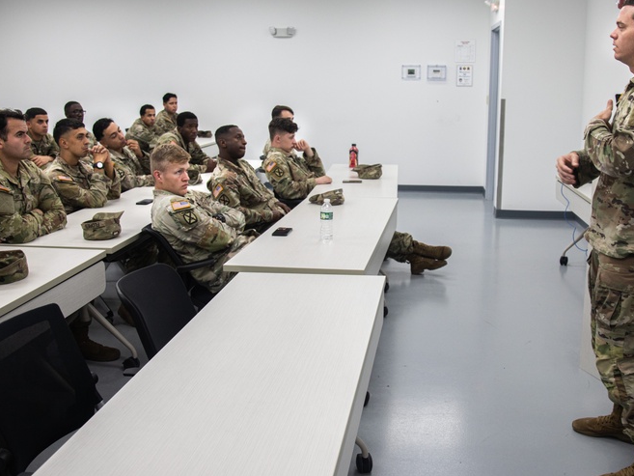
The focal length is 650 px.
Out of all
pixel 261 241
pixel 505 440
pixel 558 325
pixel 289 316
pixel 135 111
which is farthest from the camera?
pixel 135 111

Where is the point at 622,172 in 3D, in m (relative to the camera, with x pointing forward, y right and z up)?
(2.39, 1.13, 0.24)

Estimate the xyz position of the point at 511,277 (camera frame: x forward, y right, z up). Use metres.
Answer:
(5.27, 1.59, -0.32)

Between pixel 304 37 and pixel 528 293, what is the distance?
18.8 ft

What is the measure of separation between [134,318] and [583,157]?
1.89 meters

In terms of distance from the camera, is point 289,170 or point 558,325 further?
point 289,170

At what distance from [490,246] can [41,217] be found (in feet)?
13.6

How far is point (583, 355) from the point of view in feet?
11.4

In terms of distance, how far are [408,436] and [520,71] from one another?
5.46 metres

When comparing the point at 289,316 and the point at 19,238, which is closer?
the point at 289,316

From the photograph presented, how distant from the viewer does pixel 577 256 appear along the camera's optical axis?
19.6ft

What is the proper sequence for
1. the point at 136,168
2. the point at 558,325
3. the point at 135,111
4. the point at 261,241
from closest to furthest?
the point at 261,241 → the point at 558,325 → the point at 136,168 → the point at 135,111

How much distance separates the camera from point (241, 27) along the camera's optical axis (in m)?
9.35

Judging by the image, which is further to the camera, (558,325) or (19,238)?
(558,325)

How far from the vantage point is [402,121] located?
9.25m

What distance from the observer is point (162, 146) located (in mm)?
3628

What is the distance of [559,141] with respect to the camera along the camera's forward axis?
7358 mm

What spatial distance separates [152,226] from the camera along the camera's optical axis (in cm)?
354

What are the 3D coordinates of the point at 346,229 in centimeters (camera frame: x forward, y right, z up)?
(375, 17, 5)

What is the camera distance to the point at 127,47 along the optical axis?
966cm

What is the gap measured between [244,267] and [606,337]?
1573 millimetres

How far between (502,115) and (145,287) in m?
5.93

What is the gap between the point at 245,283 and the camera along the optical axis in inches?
110
